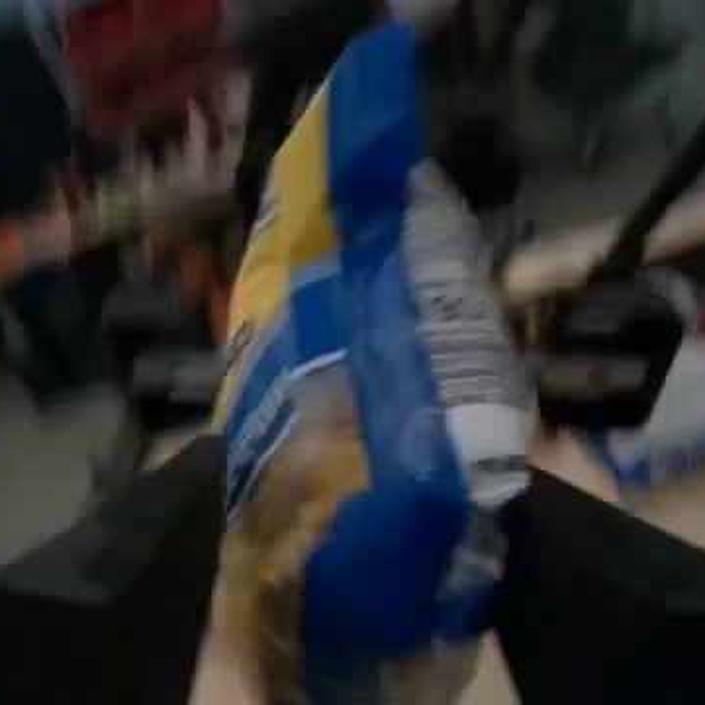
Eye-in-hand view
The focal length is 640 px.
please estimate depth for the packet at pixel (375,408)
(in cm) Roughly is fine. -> 9cm
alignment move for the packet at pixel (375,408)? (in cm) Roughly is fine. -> right: 0cm / up: 2cm
